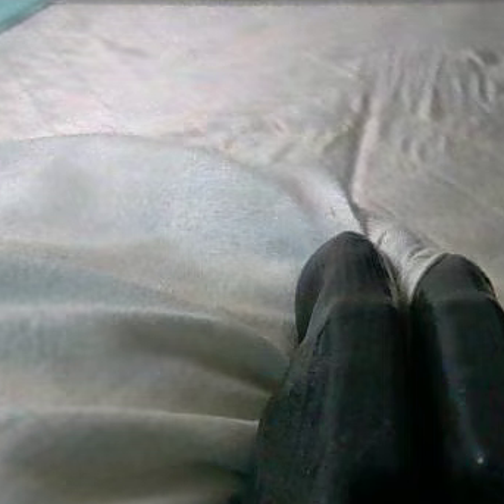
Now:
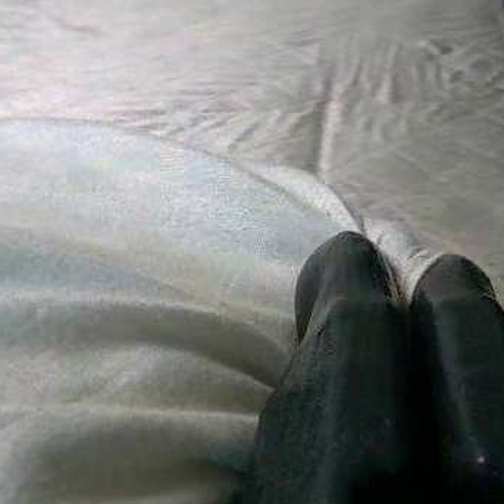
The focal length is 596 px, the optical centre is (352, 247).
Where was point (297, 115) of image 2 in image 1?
[333, 134]
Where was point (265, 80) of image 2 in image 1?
[303, 98]
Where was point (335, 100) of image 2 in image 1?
[373, 117]
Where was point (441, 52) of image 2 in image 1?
[487, 62]
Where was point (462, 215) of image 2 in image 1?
[500, 240]
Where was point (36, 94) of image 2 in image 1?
[80, 118]
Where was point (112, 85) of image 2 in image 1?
[152, 107]
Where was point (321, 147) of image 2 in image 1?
[355, 168]
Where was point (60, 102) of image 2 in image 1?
[102, 125]
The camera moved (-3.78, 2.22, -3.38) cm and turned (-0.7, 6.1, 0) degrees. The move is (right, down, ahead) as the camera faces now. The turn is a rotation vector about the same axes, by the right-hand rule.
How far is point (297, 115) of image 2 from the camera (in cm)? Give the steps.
Match in image 1: (333, 134)
Lens distortion: small
With the camera's turn undone = (333, 134) rotated by (0.7, -6.1, 0) degrees = (269, 125)
Disparity in x = 269 - 297 = -28 px
Pixels from centre = 269 - 352 = -83 px
Depth = (focal length * move right - pixels from centre * move ahead) / disparity = (596 * (-3.78) - (-83) * (-3.38)) / (-28) = (-2252.88 - 280.54) / (-28) = -2533.42 / (-28) = 90.5 cm
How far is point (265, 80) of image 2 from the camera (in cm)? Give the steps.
Match in image 1: (303, 98)
Lens distortion: small
With the camera's turn undone = (303, 98) rotated by (0.7, -6.1, 0) degrees = (238, 88)
Disparity in x = 238 - 265 = -27 px
Pixels from centre = 238 - 352 = -114 px
Depth = (focal length * move right - pixels from centre * move ahead) / disparity = (596 * (-3.78) - (-114) * (-3.38)) / (-27) = (-2252.88 - 385.32) / (-27) = -2638.2 / (-27) = 97.7 cm
